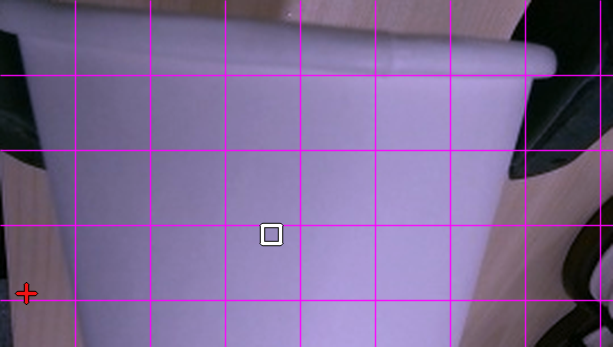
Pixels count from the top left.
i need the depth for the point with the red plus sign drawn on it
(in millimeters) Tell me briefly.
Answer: Approximately 185 millimeters.
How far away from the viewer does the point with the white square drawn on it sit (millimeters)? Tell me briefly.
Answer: Approximately 54 millimeters.
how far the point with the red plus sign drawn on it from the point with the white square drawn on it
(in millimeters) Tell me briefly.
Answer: About 168 millimeters apart.
